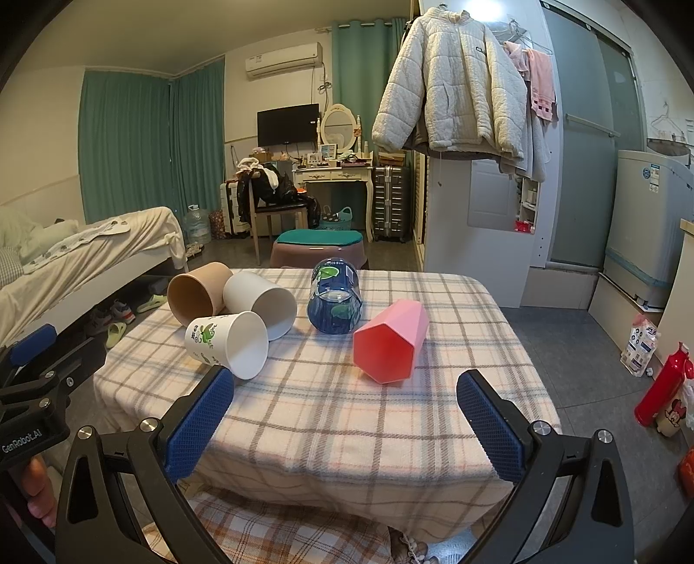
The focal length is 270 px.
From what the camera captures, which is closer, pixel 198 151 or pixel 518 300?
pixel 518 300

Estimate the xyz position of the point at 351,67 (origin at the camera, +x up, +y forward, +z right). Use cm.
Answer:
(233.2, 206.7, 4.1)

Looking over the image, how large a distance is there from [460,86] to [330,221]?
1.45 metres

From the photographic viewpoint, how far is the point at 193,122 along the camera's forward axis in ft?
8.66

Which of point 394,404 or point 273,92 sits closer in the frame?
point 394,404

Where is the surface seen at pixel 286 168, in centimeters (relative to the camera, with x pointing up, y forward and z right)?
(127.8, 252.5, -63.5)

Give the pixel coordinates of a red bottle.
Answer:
[662,380]

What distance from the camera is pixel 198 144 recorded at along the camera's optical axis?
2774mm

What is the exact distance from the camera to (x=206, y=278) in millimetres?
339

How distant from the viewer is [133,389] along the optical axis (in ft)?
0.75

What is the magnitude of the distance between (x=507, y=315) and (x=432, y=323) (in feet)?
3.90

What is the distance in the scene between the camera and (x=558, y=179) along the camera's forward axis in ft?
3.30

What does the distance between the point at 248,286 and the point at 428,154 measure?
39.68 inches

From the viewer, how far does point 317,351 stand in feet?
1.03

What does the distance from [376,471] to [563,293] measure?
1.69 m

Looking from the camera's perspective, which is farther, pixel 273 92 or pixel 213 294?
pixel 273 92

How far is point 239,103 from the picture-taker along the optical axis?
2.44 meters

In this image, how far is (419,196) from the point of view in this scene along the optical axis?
2046 millimetres
